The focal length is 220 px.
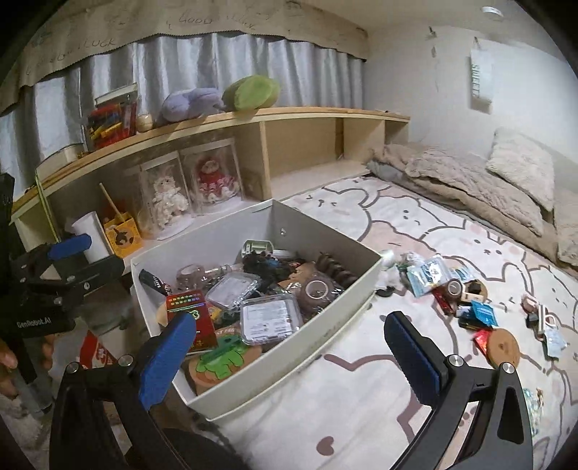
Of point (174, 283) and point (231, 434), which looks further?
point (174, 283)

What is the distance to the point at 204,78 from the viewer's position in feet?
1.990

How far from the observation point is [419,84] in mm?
867

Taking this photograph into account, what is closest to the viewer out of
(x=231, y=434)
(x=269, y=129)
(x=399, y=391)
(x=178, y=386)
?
(x=178, y=386)

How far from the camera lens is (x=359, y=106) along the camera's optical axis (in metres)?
1.169

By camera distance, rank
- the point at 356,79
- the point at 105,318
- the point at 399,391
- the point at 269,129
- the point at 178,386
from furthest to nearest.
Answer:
the point at 356,79 > the point at 269,129 > the point at 105,318 > the point at 399,391 > the point at 178,386

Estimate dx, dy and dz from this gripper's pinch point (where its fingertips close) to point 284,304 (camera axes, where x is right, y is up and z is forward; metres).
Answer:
(-0.010, -0.038, 0.155)

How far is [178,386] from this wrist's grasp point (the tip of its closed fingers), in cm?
14.9

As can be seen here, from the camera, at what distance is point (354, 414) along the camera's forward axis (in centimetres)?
21.7

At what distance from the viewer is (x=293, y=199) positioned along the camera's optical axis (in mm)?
694

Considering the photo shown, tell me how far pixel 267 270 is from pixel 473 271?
19.98 inches

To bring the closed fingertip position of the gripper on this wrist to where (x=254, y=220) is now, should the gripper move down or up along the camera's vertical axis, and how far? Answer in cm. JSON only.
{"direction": "up", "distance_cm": 9.2}

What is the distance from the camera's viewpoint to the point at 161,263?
0.336 m

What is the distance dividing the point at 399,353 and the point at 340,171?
0.960 meters

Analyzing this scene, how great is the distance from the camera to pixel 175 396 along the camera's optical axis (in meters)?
0.239

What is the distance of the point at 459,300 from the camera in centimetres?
34.8

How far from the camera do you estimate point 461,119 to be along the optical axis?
0.788 metres

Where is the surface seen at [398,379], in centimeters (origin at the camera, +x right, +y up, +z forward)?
(15.4, -18.8, 25.3)

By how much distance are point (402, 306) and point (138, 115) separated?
0.685m

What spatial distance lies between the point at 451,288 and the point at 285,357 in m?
0.363

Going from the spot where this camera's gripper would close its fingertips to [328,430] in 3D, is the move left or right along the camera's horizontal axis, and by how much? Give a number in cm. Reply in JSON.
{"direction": "right", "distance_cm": 4.5}

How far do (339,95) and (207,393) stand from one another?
136.2 cm

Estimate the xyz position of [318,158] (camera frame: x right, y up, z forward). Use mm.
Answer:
(137, 457, 1063)

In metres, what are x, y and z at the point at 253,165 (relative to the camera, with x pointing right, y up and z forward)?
(-0.112, 0.245, 0.622)

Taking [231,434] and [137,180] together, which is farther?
[137,180]

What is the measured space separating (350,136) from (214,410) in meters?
1.243

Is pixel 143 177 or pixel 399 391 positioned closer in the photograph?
pixel 399 391
